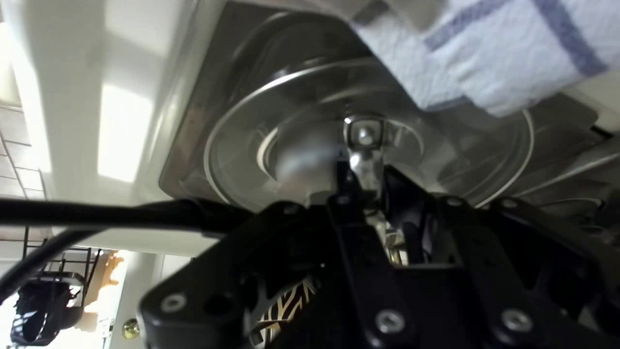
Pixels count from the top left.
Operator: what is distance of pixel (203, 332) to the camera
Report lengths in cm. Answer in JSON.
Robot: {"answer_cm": 7.9}
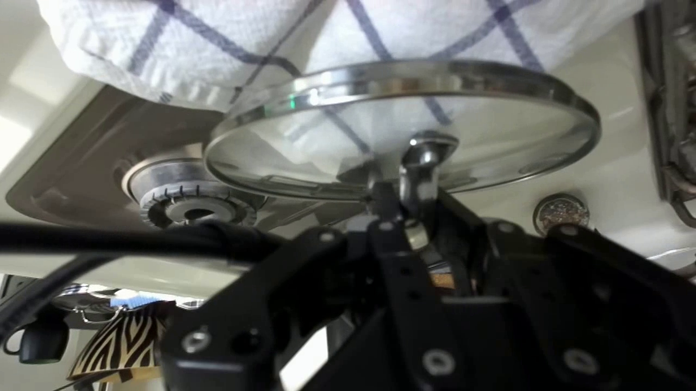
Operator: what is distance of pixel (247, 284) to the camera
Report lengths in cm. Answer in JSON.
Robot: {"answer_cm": 10.1}
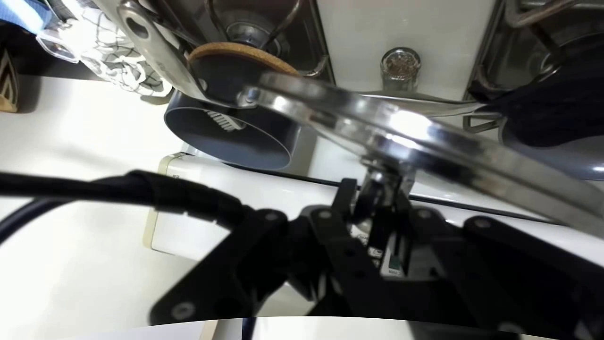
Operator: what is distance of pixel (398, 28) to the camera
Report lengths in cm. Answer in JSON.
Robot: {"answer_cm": 37.9}
